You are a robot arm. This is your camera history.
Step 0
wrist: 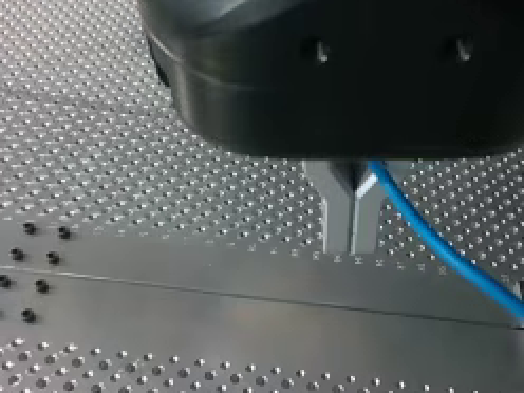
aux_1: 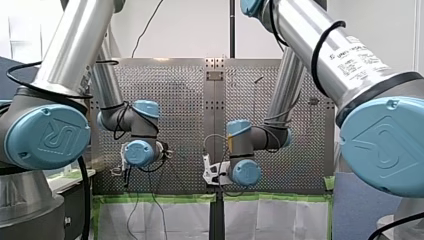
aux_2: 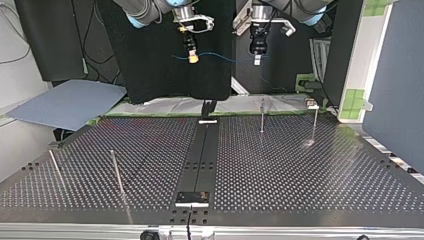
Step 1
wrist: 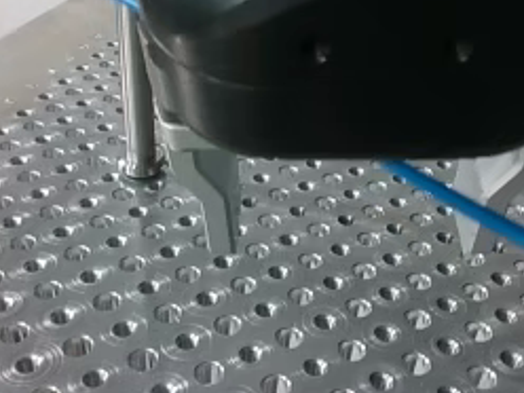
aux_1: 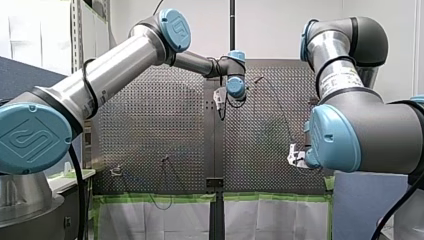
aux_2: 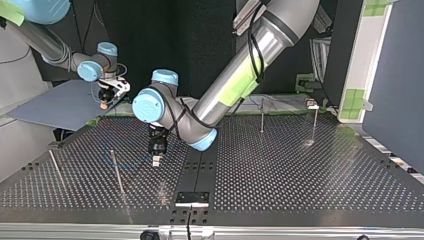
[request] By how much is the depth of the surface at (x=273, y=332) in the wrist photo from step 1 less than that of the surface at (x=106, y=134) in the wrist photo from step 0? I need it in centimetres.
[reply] 48.5 cm.
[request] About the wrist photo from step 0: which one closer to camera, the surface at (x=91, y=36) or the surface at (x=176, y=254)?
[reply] The surface at (x=176, y=254).
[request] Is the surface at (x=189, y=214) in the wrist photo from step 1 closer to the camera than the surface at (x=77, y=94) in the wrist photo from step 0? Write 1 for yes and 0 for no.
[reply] 1
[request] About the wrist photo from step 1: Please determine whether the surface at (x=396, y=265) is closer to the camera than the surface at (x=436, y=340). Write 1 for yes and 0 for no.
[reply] 0
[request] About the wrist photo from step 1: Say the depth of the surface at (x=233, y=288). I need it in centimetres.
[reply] Approximately 22.1 cm.
